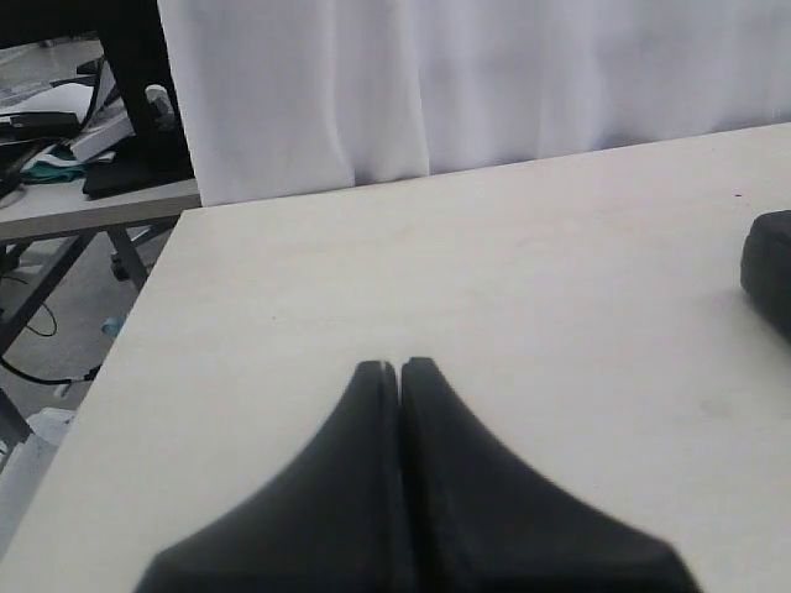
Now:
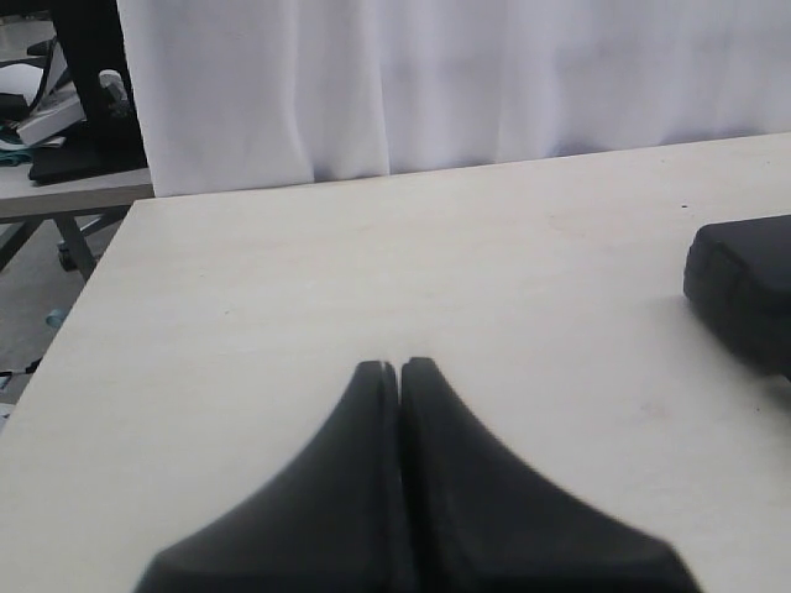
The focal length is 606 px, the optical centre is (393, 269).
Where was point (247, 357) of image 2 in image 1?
[295, 361]
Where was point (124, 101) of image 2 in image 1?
[170, 115]
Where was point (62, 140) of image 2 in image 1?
[112, 155]
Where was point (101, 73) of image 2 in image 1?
[148, 88]
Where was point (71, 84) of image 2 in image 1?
[119, 100]
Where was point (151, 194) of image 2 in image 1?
[198, 204]
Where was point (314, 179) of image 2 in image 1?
[355, 183]
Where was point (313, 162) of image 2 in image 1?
[353, 166]
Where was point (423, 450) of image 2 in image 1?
on the gripper
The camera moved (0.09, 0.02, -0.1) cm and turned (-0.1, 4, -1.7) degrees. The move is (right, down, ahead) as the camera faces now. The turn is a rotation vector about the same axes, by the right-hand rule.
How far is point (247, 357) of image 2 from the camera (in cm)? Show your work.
Match in image 1: (295, 361)
Lens distortion: small
Corrected for the turn = (295, 361) rotated by (0.1, -4, 1.7) degrees = (248, 358)
Shift in x = 248 − 247 = 1 px, too small to triangulate
Depth ≈ 43.5 cm
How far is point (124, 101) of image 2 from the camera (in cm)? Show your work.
Match in image 1: (170, 115)
Lens distortion: small
Corrected for the turn = (170, 115) rotated by (0.1, -4, 1.7) degrees = (125, 102)
Shift in x = 125 − 124 = 1 px, too small to triangulate
Depth ≈ 74.6 cm
